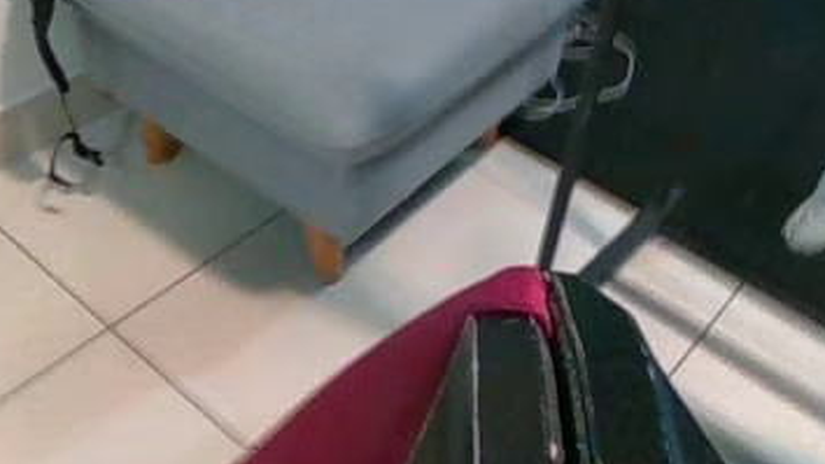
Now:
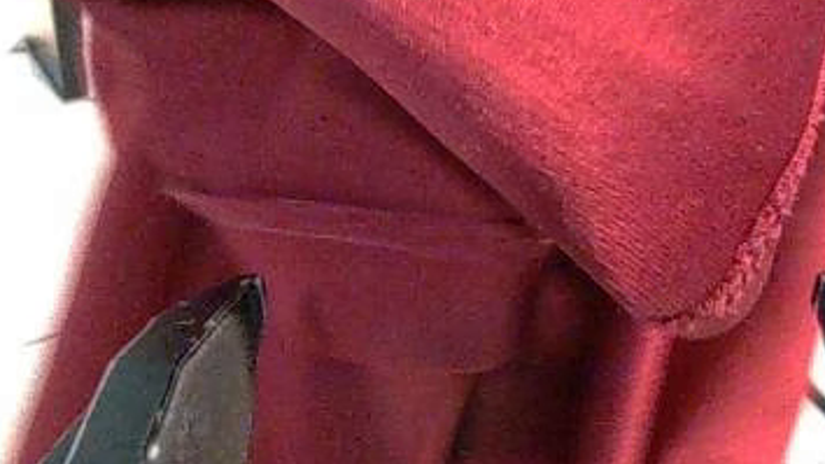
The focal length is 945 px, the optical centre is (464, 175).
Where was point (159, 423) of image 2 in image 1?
on the gripper
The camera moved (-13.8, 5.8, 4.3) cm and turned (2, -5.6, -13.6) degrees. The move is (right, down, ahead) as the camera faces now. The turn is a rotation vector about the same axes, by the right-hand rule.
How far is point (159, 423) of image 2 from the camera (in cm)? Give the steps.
In image 1: it moves with the camera, so can't triangulate
Estimated depth ≈ 7.9 cm
